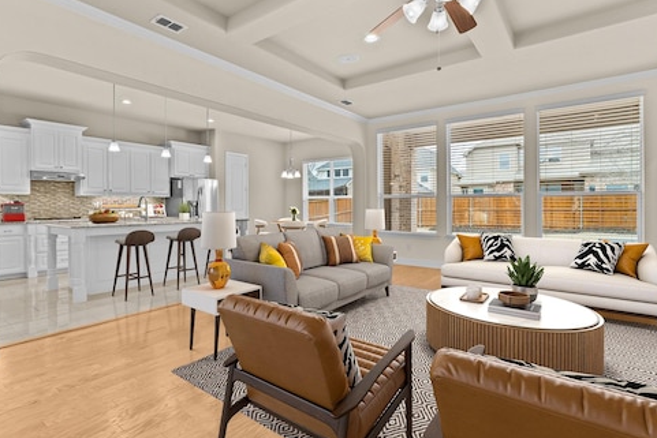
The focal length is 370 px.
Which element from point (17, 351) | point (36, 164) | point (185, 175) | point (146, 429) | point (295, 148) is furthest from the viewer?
point (295, 148)

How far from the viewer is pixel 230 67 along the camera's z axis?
4.42 m

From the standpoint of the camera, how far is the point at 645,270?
13.1ft

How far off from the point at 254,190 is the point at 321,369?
8.54 metres

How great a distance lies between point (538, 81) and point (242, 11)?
431 cm

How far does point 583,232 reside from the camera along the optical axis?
5858 millimetres

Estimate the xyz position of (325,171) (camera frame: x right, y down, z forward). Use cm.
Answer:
(-11, -125, 967)

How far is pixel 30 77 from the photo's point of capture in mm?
4914

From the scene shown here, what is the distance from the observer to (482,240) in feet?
16.9

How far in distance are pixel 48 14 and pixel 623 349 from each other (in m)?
5.46

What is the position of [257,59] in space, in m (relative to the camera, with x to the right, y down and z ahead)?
(-0.86, -1.90, 4.33)

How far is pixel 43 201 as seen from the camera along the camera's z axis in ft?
20.8

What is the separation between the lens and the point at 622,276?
4121mm

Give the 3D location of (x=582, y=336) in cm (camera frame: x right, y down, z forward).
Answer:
(164, 76, 261)

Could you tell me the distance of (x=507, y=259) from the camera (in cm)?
485

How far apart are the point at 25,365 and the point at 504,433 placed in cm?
322

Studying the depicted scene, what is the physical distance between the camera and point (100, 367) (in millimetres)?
2641

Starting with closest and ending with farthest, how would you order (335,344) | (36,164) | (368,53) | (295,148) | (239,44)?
1. (335,344)
2. (239,44)
3. (368,53)
4. (36,164)
5. (295,148)

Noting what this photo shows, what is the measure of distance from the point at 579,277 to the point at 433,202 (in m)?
3.22

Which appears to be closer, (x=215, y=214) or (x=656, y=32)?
(x=215, y=214)

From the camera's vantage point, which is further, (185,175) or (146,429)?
(185,175)

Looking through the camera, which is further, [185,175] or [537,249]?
[185,175]

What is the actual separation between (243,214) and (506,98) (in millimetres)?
6099
